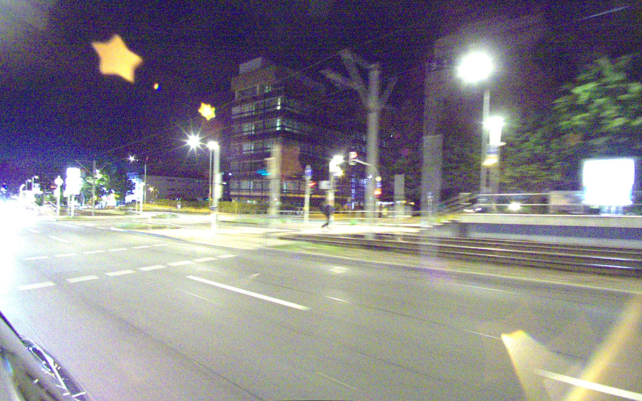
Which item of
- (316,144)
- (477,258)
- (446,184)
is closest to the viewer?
(477,258)

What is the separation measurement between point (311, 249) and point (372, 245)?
322 cm

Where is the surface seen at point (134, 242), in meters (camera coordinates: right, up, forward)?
(-6.81, -1.58, 12.49)

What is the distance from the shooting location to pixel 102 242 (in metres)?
12.9

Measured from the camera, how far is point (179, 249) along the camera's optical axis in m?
10.6

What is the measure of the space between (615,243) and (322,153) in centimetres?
6029

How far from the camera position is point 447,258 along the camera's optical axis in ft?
29.3

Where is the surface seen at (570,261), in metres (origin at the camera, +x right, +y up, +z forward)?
(6.45, -1.53, 8.43)

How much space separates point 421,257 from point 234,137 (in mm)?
66924

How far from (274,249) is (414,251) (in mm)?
4145

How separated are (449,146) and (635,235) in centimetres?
2574

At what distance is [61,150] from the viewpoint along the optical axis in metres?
32.7

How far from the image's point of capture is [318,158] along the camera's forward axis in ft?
230

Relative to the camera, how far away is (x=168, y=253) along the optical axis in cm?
990

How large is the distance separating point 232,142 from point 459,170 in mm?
49234

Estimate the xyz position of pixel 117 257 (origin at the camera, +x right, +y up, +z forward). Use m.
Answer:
(-5.45, -1.54, 9.15)

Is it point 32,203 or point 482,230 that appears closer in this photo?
point 482,230

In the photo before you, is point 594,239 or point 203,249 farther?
point 594,239

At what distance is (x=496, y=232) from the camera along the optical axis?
563 inches

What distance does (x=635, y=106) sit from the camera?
18.4 metres

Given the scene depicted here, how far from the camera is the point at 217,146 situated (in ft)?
50.9

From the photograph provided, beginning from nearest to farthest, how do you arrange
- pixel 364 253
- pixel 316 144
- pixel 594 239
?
pixel 364 253 < pixel 594 239 < pixel 316 144

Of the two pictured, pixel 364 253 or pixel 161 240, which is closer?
pixel 364 253
